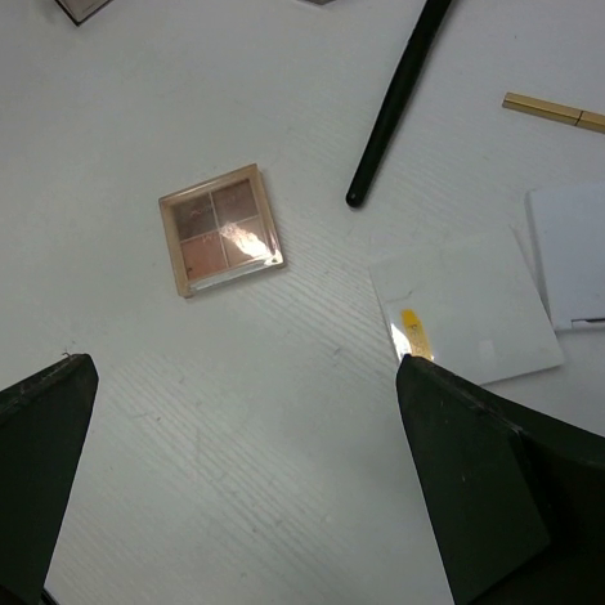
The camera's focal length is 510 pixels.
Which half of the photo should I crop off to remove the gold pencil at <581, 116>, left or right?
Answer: right
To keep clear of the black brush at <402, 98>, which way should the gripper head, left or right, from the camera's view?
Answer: left
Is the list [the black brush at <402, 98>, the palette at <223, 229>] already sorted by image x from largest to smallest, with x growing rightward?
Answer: yes
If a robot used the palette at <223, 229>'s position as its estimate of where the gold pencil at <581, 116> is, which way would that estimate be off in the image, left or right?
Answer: left
